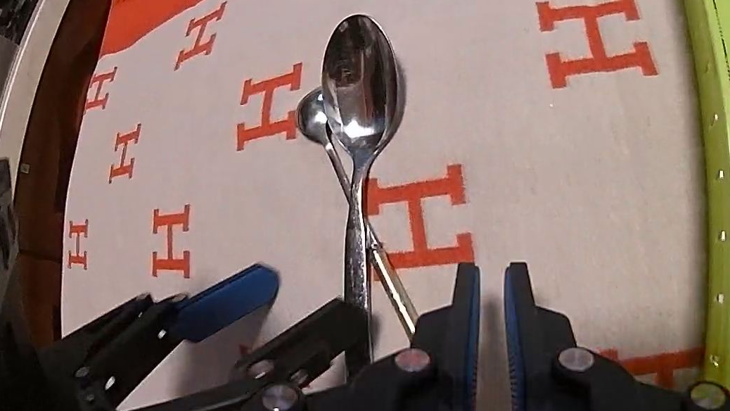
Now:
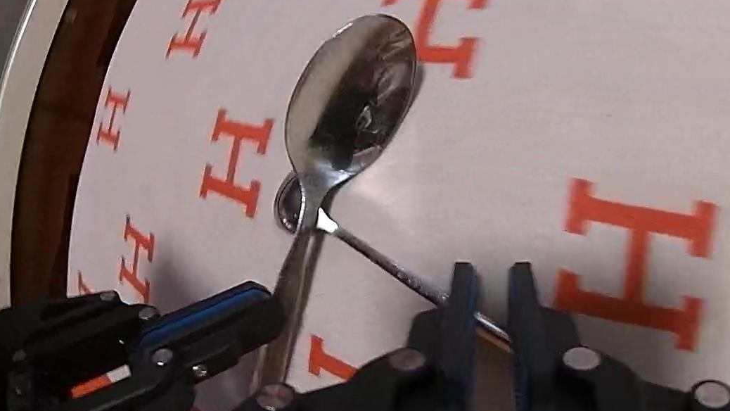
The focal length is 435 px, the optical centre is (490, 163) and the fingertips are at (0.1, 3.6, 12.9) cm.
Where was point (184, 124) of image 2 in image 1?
[131, 229]
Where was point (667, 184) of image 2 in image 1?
[425, 162]
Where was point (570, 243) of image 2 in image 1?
[372, 222]
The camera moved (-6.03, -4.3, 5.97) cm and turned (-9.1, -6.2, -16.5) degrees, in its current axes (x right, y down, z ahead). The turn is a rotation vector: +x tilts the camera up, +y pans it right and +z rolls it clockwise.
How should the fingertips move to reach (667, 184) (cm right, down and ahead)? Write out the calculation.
Same point in image 1: (425, 162)
Lens distortion: small
With the camera's turn undone = (425, 162) rotated by (9.1, 6.2, 16.5) degrees = (484, 82)
Parallax in x = 484 - 667 = -183 px
Pixels from centre = 484 - 490 = -6 px
Depth = (focal length * move right - pixels from centre * move ahead) / parallax = (435 * (-6.03) - (-6) * 5.97) / (-183) = (-2623.05 - (-35.82)) / (-183) = -2587.23 / (-183) = 14.1 cm
Right of the camera ≈ 6.1 cm
Down from the camera ≈ 0.7 cm
From the fingertips = (right, down, depth) - fingertips = (6.1, 0.7, 14.1) - (0.1, 3.6, 12.9) = (6.0, -2.9, 1.2) cm
Is that point where the fingertips would close? no
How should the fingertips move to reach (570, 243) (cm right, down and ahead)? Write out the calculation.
Same point in image 1: (372, 222)
Lens distortion: small
With the camera's turn undone = (372, 222) rotated by (9.1, 6.2, 16.5) degrees = (419, 125)
Parallax in x = 419 - 570 = -151 px
Pixels from centre = 419 - 490 = -71 px
Depth = (focal length * move right - pixels from centre * move ahead) / parallax = (435 * (-6.03) - (-71) * 5.97) / (-151) = (-2623.05 - (-423.87)) / (-151) = -2199.18 / (-151) = 14.6 cm
Right of the camera = (x - centre x) * depth / focal length = (570 - 490) * 14.6 / 435 = 2.7 cm
Down from the camera = (y - centre y) * depth / focal length = (243 - 163) * 14.6 / 435 = 2.7 cm
From the fingertips = (right, down, depth) - fingertips = (2.7, 2.7, 14.6) - (0.1, 3.6, 12.9) = (2.6, -0.9, 1.7) cm
Is that point where the fingertips would close? no
